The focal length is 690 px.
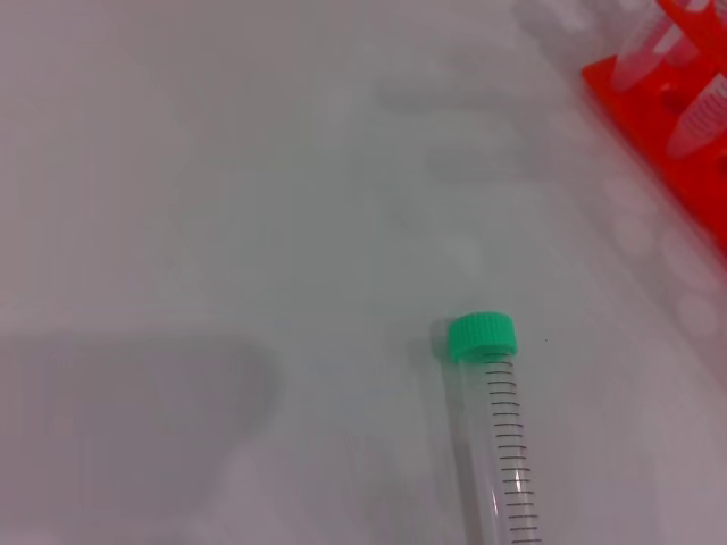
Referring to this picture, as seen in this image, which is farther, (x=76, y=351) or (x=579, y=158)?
(x=579, y=158)

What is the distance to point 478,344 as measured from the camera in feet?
0.706

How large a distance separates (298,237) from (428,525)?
0.332 feet

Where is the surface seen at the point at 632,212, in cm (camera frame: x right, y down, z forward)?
(10.9, -2.5, 27.5)

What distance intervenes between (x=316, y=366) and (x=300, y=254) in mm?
40

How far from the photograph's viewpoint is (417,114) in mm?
274

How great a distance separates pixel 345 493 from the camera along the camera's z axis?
20.3 cm

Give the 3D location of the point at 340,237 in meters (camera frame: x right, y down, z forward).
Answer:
(-0.005, -0.013, 0.241)

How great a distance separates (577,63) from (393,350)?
166mm

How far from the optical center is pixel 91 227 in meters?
0.223

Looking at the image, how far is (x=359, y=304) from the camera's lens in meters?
0.231

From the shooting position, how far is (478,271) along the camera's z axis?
0.247 metres

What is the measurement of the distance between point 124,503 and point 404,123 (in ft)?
0.549

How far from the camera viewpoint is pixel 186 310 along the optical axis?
8.56 inches

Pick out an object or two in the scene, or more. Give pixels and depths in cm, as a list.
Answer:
- tube (496, 421): 21.6 cm

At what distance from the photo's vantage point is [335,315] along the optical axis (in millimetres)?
228
